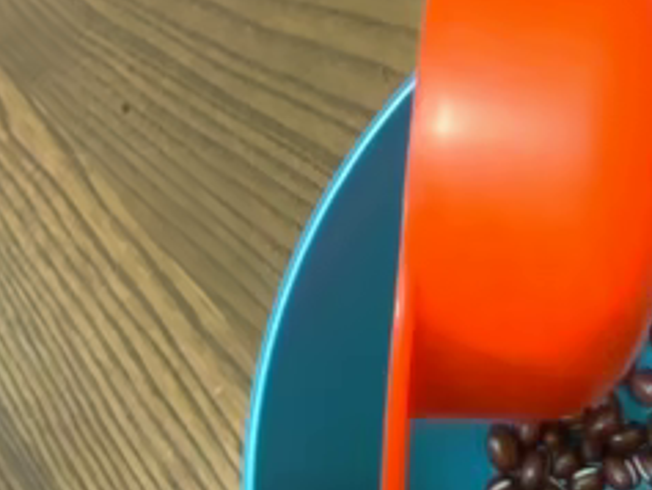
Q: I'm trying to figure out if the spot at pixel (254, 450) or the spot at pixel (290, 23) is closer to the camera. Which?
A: The spot at pixel (254, 450).
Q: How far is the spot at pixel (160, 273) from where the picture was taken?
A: Approximately 11.3 in.
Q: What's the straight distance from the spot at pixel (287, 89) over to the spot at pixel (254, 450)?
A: Approximately 6.9 in.
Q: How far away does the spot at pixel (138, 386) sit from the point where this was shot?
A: Approximately 10.8 in.
